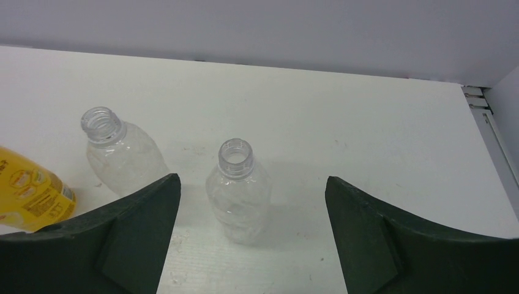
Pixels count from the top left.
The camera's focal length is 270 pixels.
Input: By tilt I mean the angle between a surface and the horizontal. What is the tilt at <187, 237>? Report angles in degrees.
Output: 0
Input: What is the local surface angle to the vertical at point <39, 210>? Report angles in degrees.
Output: 4
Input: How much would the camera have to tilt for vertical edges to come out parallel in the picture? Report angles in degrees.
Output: 60
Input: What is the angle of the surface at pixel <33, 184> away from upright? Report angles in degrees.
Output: 0
